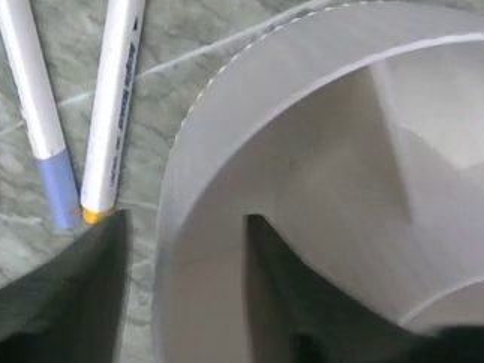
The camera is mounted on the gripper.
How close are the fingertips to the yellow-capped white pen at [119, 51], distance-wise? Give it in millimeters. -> 83 mm
